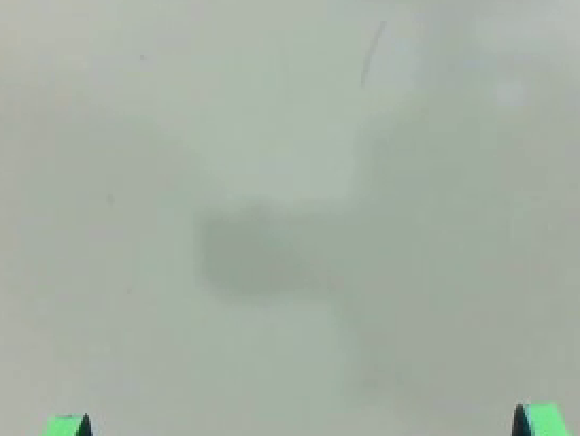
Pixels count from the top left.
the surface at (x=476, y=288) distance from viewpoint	30.9 centimetres
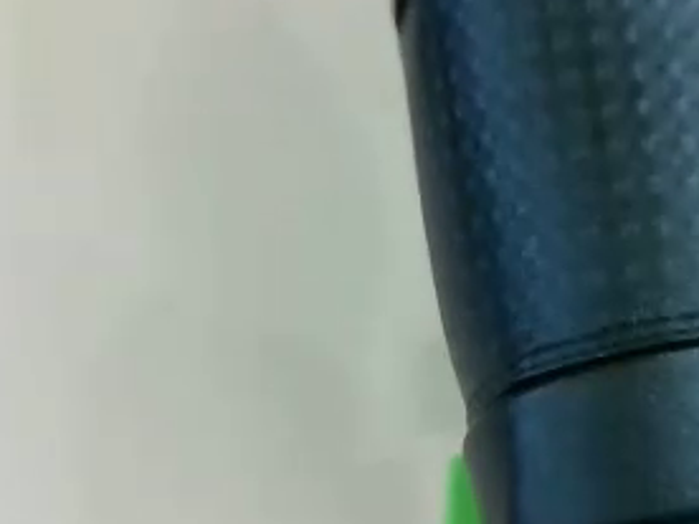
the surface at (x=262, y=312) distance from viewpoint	31.0 centimetres
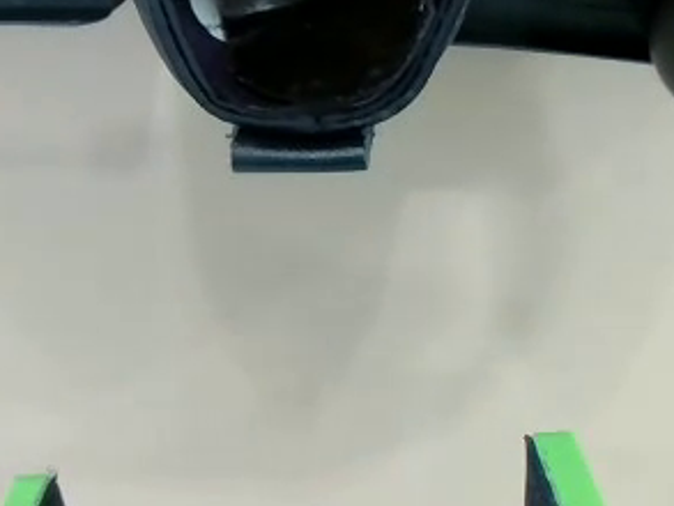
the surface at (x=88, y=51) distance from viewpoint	28.3 centimetres
